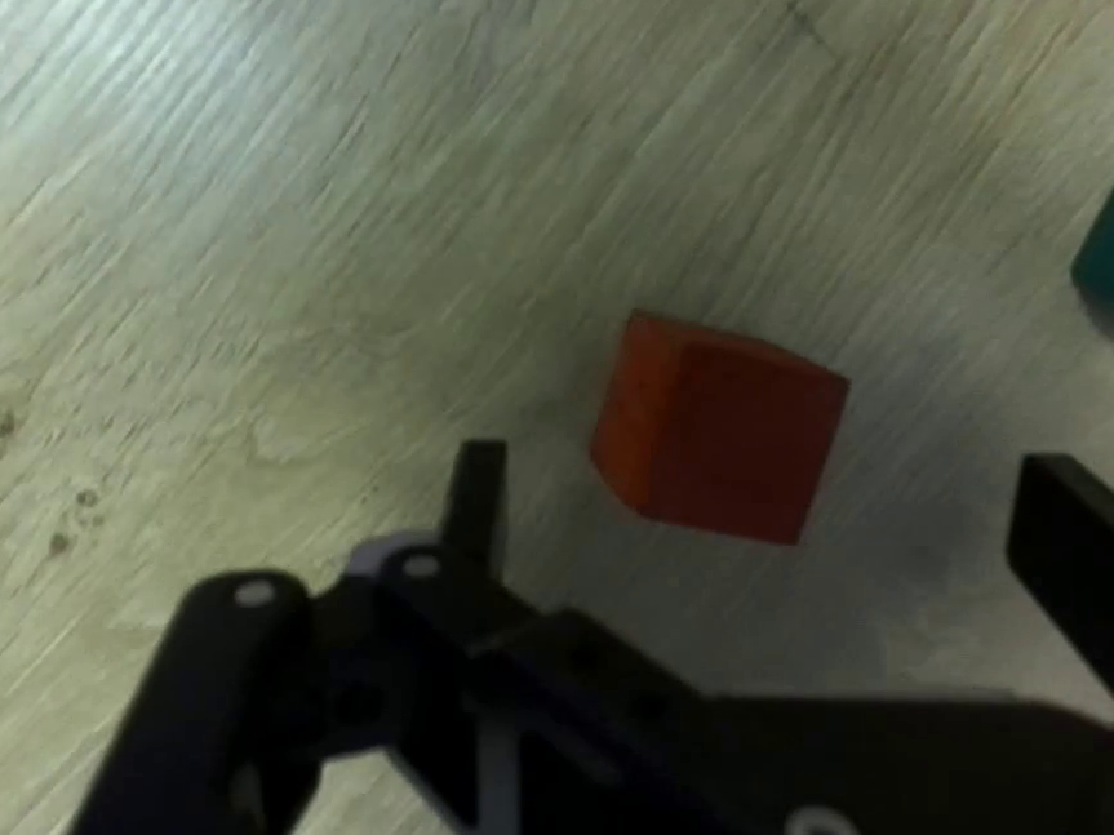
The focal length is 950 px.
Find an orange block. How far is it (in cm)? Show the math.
Location: (726, 405)
Edges: (606, 400), (823, 464)
Size in the image = sqrt((823 - 606)^2 + (464 - 400)^2) = 226 px
Physical size ≈ 4.9 cm
Depth = focal length * physical size / size in the image = 950 * 4.9 / 226 = 20.6 cm
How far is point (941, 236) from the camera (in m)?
0.232
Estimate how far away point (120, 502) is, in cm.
20.3
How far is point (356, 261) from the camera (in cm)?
20.3
